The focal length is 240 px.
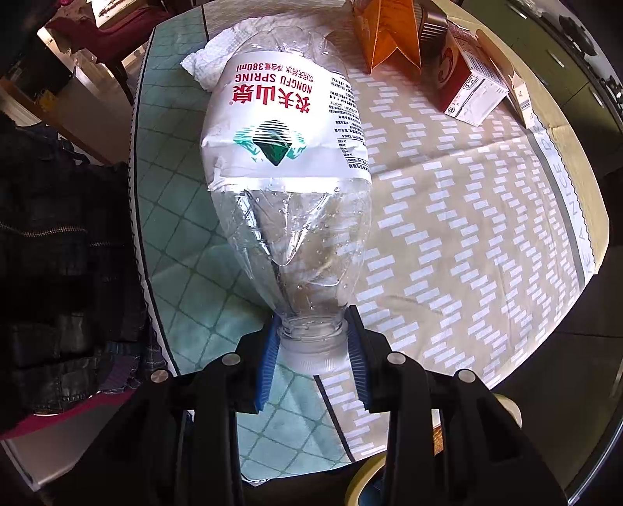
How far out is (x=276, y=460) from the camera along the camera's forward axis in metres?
0.098

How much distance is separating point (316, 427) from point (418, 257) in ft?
0.336

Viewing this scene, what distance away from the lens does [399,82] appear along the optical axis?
130 mm

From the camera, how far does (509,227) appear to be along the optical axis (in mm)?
114

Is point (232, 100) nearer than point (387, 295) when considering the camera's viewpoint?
Yes

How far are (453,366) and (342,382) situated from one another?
0.063 metres

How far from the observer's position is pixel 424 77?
131 mm

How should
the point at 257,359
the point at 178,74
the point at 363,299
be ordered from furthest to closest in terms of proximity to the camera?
the point at 178,74
the point at 363,299
the point at 257,359

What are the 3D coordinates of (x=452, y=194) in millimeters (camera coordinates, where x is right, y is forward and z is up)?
(82, 117, 36)

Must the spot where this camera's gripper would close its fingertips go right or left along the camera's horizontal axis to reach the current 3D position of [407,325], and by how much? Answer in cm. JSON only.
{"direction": "right", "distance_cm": 4.7}

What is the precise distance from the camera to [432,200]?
117 millimetres

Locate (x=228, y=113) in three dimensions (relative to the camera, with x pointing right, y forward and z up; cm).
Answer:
(-3.3, 8.1, 5.8)

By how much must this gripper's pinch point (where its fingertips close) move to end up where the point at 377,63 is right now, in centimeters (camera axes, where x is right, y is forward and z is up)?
(5.0, 0.0, 17.9)

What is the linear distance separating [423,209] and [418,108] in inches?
2.96

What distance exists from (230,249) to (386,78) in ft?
0.510

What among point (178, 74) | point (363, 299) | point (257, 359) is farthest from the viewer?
point (178, 74)

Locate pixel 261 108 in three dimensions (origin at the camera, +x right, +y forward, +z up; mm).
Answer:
(-19, 83, 60)

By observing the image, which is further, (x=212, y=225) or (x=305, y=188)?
(x=212, y=225)

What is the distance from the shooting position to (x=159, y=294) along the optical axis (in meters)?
0.111

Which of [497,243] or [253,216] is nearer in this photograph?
[253,216]

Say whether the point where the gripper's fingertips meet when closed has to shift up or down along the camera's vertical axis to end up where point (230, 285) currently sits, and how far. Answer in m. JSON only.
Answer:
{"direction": "up", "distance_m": 0.023}

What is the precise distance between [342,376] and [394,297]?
46 millimetres

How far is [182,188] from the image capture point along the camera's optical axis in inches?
4.69

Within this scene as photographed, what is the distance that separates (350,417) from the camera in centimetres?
10.2

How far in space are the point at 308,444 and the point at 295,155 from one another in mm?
140

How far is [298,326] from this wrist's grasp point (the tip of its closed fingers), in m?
0.028

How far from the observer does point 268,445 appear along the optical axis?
0.099 m
